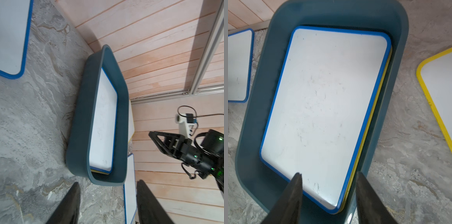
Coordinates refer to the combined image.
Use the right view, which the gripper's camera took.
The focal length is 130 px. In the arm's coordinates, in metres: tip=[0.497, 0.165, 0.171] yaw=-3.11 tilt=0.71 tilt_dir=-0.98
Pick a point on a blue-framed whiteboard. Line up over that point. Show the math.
Blue-framed whiteboard: at (322, 101)
Spot straight below the gripper: (363, 148)
Error right in the picture: about -0.076 m
Error up in the picture: about 0.075 m
Picture right, in the arm's axes = (cos(yaw), sin(yaw)) = (cos(-3.11), sin(-3.11)) = (-1.000, -0.032)
Picture up, in the arm's axes = (-sin(yaw), cos(yaw)) = (0.032, -1.000)
Move = error right * picture right + error up * picture up = -0.076 * (-1.000, -0.032) + 0.075 * (0.032, -1.000) = (0.078, -0.073) m
Goal = tip + move = (0.497, 0.165) + (0.078, -0.073) = (0.575, 0.092) m
Length of the move = sqrt(0.078^2 + (-0.073)^2) = 0.107 m
Lined up before the move (within 0.02 m)? 0.107 >= 0.02, so no
